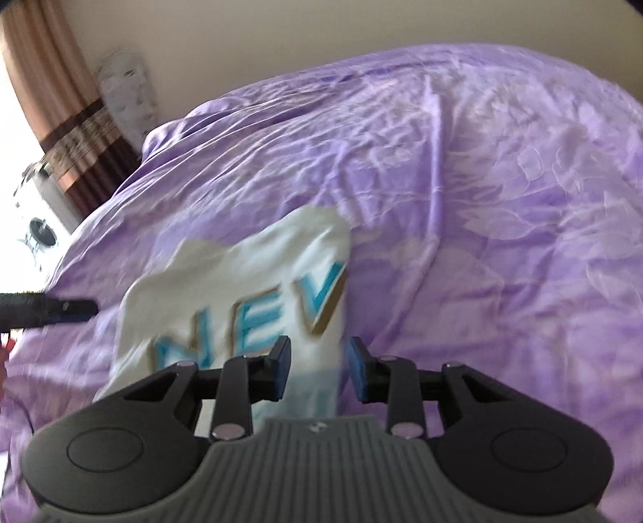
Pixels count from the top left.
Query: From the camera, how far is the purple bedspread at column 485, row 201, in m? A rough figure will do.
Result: 0.31 m
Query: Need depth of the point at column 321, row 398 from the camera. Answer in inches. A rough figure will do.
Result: 7 in
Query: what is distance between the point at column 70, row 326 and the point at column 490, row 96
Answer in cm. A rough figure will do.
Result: 84 cm
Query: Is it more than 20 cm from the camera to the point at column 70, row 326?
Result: yes
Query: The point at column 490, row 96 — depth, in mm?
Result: 456 mm
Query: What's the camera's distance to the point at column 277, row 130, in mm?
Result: 603 mm
